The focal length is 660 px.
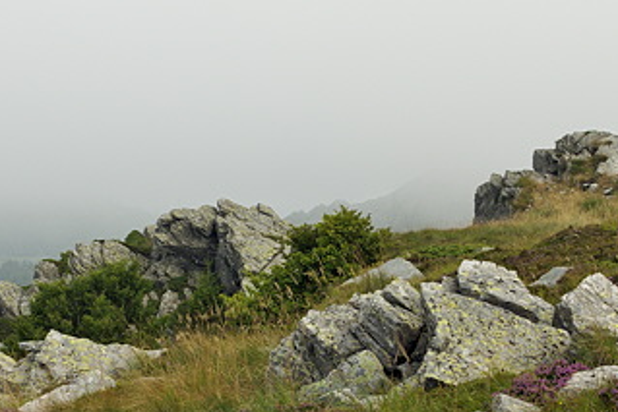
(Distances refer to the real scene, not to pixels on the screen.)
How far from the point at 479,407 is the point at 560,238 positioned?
1386 centimetres

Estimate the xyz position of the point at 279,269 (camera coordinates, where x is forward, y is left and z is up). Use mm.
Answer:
(21414, 977, -2132)

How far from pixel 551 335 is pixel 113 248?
4750 cm

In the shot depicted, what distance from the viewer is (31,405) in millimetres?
12036

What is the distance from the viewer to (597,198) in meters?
37.1

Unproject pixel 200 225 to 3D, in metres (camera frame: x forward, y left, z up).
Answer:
(52.32, 8.74, -1.65)

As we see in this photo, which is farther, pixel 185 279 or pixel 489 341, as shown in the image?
pixel 185 279

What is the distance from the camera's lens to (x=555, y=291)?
47.1 ft

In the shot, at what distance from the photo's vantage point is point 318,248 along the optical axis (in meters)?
23.3

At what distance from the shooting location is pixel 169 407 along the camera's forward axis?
420 inches

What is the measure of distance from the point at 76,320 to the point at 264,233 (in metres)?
15.8

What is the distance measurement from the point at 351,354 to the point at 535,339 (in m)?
3.12

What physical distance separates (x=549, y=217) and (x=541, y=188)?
44.0 feet

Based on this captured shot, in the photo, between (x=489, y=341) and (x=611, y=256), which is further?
(x=611, y=256)

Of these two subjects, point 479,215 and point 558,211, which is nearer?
point 558,211

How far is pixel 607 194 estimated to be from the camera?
40.0 meters

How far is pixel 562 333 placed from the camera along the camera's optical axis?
36.4 ft

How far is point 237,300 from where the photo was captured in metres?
19.1

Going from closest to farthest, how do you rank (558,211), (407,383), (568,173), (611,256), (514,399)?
(514,399)
(407,383)
(611,256)
(558,211)
(568,173)

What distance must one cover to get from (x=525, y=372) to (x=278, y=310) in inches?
372

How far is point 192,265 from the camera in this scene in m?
52.7

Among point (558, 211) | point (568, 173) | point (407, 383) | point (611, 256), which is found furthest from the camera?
point (568, 173)

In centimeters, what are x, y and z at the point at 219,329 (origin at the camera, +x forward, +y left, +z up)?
(1674, 233, -324)
